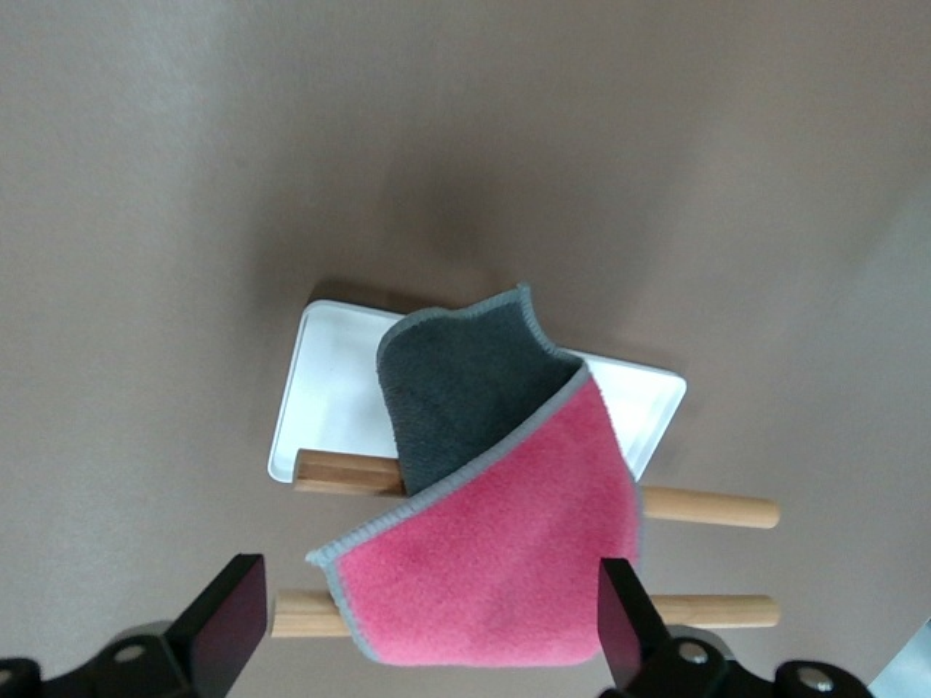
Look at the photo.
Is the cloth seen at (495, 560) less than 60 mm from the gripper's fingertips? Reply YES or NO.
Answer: YES
